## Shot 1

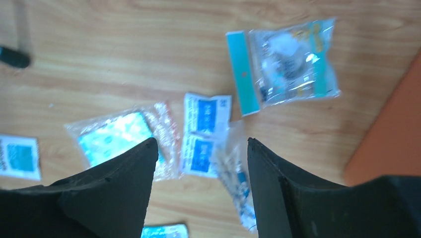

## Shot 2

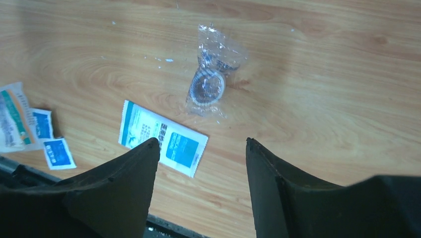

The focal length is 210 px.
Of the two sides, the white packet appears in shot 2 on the left.
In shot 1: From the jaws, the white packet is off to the left as seen in the photo.
